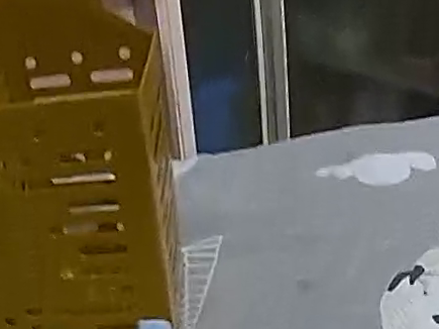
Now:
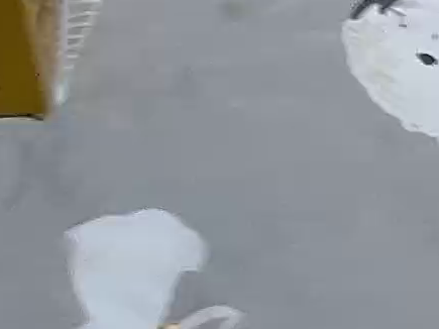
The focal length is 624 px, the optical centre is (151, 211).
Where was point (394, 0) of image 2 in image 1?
[421, 271]
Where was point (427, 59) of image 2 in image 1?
out of view
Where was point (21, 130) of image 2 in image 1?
out of view
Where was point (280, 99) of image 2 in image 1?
out of view
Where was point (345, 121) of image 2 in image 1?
out of view
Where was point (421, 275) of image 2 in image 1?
out of view
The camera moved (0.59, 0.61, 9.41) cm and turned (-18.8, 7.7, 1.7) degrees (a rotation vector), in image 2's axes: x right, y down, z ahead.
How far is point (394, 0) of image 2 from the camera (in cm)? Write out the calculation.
Same point in image 1: (421, 271)
Lens distortion: too large to triangulate
Depth ≈ 21.0 cm
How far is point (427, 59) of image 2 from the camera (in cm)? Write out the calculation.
Same point in image 1: out of view, so can't triangulate
Depth ≈ 18.8 cm
